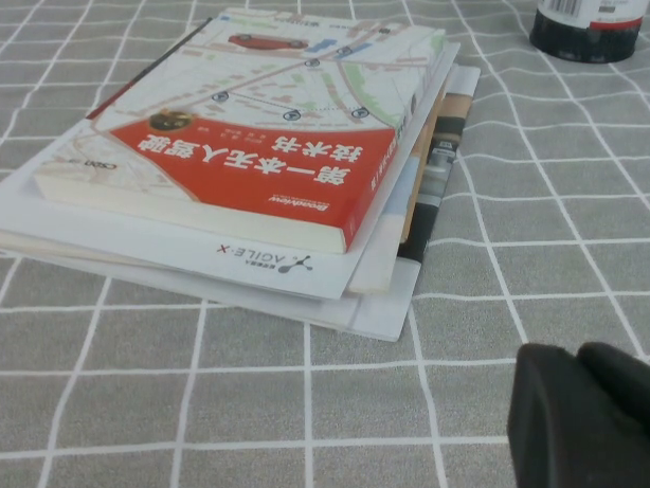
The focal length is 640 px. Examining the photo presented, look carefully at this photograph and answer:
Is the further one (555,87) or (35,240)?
(555,87)

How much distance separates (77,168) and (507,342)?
0.770 ft

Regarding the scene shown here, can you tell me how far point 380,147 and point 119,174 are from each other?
0.458ft

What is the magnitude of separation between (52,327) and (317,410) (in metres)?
0.131

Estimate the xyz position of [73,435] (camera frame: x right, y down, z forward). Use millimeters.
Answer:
(-99, 75, 252)

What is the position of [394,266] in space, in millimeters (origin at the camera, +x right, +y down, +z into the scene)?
(35, 11, 320)

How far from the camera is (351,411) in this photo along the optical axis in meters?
0.259

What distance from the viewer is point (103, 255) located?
316 mm

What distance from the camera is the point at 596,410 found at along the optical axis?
8.4 cm

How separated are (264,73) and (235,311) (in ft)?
0.625

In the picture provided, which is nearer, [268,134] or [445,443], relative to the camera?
[445,443]

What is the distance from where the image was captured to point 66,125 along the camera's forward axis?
0.437 m

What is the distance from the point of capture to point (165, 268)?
31.7 cm

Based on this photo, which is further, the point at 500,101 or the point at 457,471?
the point at 500,101

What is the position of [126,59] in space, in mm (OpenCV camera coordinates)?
(-158, -147, 517)

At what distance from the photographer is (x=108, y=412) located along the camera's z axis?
260 mm

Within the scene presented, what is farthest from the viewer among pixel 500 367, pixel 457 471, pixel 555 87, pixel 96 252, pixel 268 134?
pixel 555 87

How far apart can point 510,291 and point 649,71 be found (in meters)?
0.285

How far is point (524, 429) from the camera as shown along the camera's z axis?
0.108 meters

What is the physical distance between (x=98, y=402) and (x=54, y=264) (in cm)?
9.7

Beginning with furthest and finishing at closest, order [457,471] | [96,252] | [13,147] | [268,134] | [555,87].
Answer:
1. [555,87]
2. [13,147]
3. [268,134]
4. [96,252]
5. [457,471]

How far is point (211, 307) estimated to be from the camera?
1.000 ft

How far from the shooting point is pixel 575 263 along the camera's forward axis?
328mm
